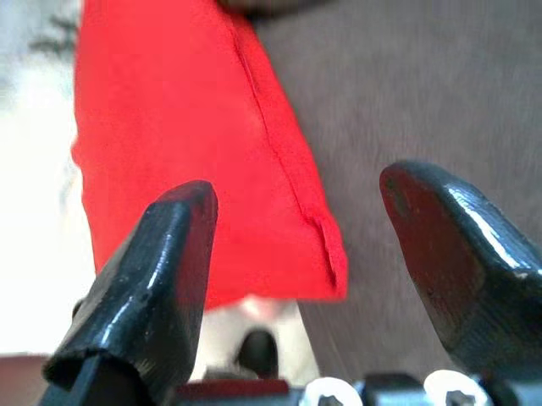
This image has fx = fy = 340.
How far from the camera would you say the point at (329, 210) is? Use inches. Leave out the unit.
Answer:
9.4
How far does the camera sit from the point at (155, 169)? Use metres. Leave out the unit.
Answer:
0.260
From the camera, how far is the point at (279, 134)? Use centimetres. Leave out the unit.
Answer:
25.2
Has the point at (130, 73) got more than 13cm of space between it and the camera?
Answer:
Yes.
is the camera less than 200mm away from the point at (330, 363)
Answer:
No.
